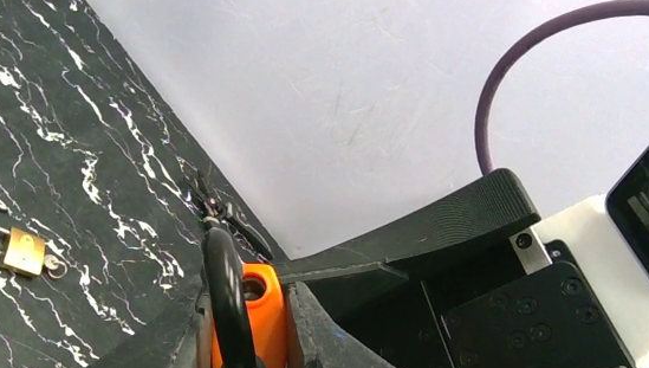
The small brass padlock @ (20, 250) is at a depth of 15 in.
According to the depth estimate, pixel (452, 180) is 29 in from the camera.
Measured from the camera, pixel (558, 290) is 7 in away.
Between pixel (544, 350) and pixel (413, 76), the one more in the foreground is pixel (544, 350).
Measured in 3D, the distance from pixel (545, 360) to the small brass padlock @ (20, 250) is 15 in.
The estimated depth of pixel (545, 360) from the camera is 7 in.
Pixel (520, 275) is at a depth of 7 in.
